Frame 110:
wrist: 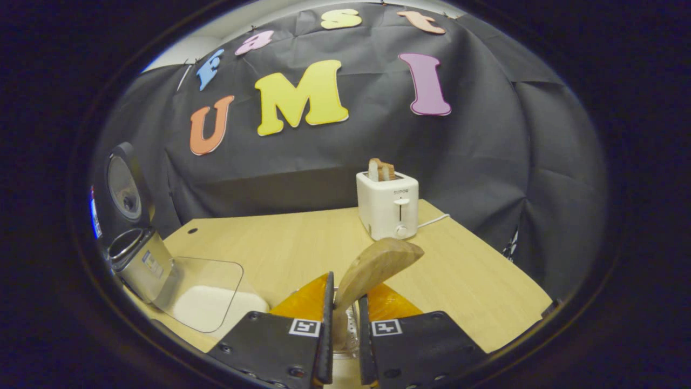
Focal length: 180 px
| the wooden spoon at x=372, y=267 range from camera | 8cm. |
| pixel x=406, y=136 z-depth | 52cm. |
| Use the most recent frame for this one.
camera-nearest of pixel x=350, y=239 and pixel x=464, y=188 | Pixel x=350, y=239. |
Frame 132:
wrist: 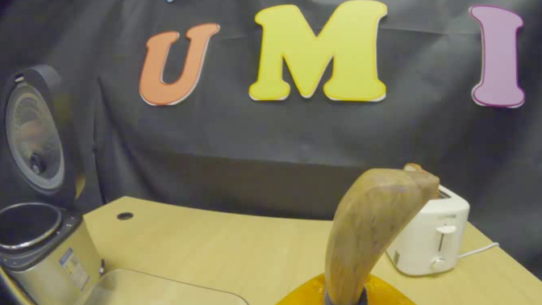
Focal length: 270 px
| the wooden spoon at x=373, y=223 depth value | 8cm. |
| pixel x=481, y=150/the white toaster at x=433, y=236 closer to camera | The white toaster at x=433, y=236. |
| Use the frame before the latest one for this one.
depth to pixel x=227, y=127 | 56cm. |
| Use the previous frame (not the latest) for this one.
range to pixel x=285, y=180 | 62cm. |
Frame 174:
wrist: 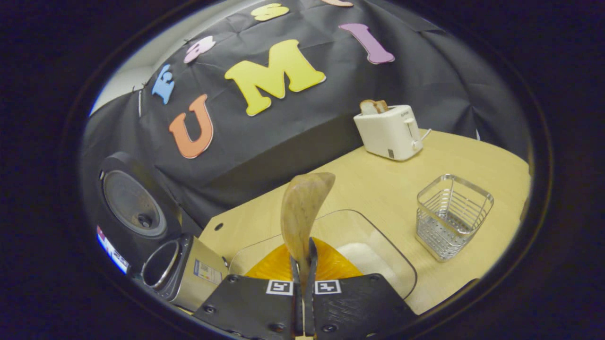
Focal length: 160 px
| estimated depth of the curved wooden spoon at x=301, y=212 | 10cm. |
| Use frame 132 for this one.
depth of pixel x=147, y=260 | 48cm. |
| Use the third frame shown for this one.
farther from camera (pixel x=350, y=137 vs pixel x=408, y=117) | Pixel x=350, y=137. |
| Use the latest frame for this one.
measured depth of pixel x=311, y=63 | 45cm. |
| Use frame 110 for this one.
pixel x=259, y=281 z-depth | 29cm. |
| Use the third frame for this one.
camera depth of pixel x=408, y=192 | 29cm. |
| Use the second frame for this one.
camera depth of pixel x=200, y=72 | 76cm. |
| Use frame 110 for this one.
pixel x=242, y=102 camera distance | 53cm. |
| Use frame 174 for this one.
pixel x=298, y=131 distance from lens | 59cm. |
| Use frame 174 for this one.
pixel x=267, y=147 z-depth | 61cm. |
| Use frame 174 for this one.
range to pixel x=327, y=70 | 46cm. |
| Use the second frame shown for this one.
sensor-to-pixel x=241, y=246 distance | 56cm. |
